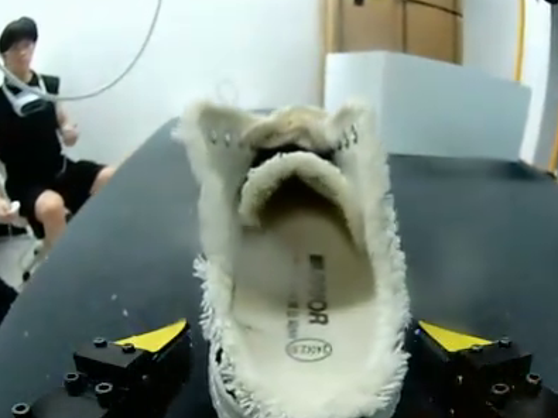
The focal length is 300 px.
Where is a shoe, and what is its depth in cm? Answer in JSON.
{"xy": [298, 298], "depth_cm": 12.7}
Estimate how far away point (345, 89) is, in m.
0.52
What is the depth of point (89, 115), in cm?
132.9
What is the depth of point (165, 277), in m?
0.17
